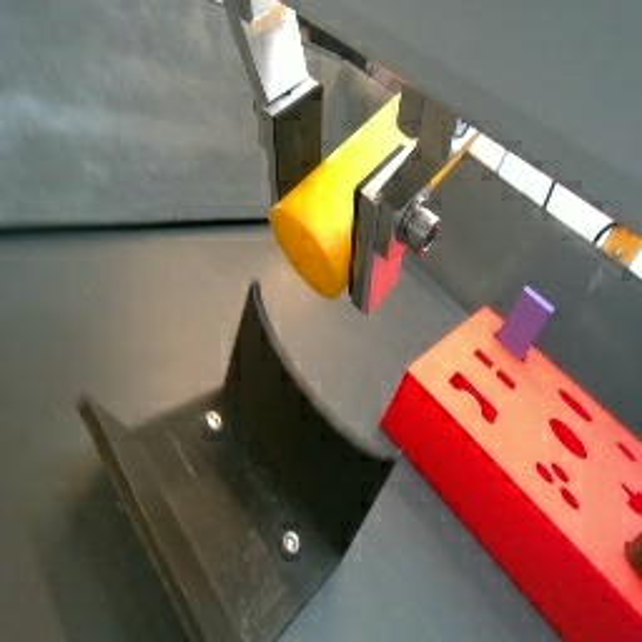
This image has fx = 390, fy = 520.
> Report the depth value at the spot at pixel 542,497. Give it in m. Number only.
0.273
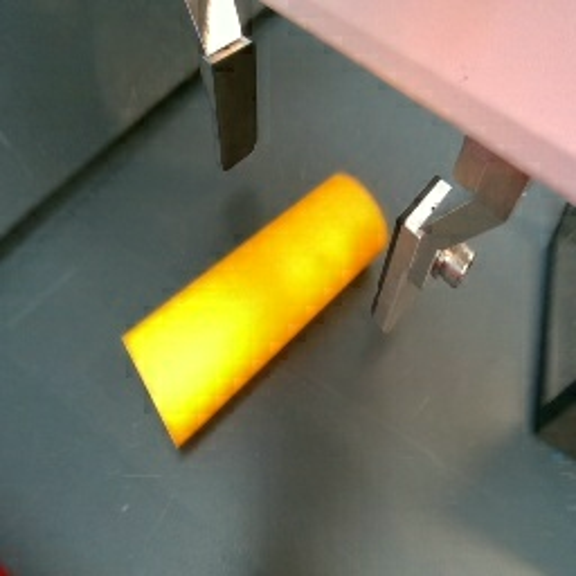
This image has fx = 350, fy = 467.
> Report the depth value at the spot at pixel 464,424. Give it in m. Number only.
0.124
